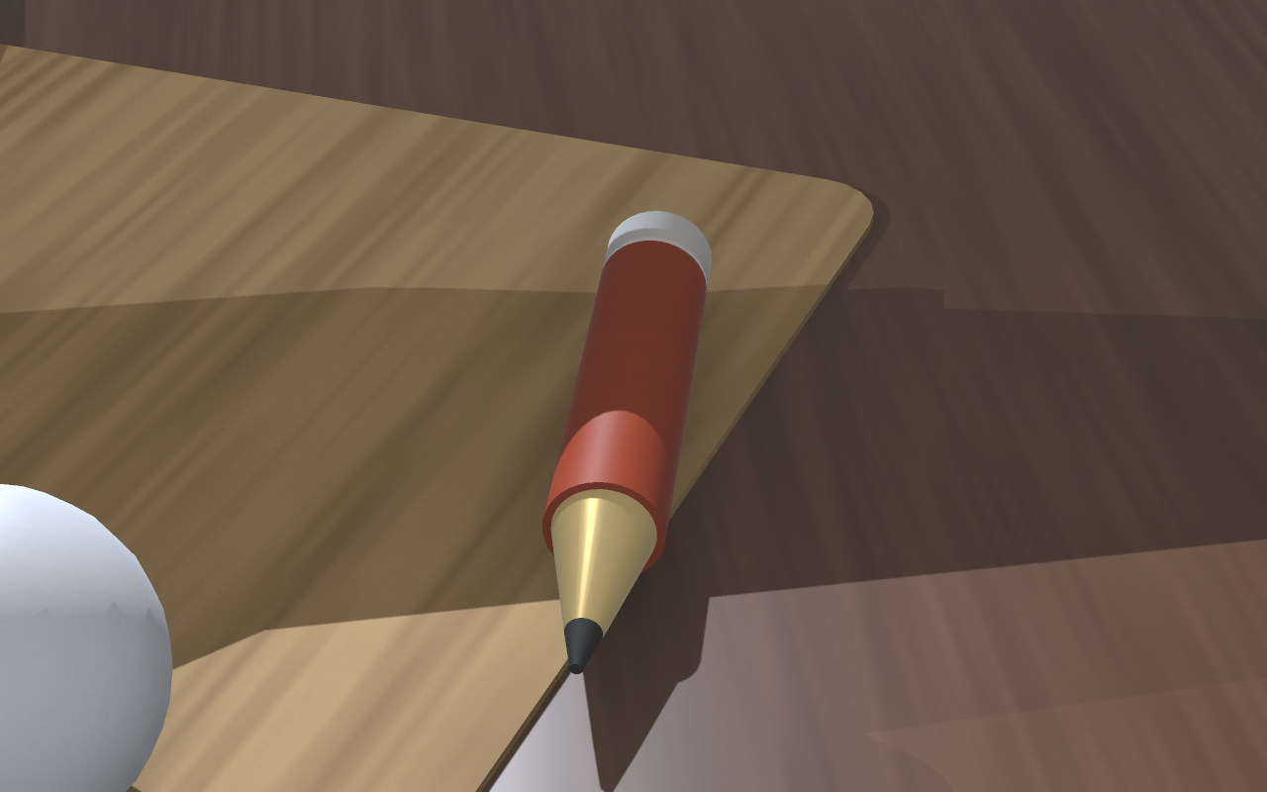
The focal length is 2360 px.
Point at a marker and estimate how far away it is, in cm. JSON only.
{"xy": [626, 422], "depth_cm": 31.1}
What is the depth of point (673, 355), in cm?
32.8
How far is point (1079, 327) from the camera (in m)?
0.355
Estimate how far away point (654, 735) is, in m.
0.286
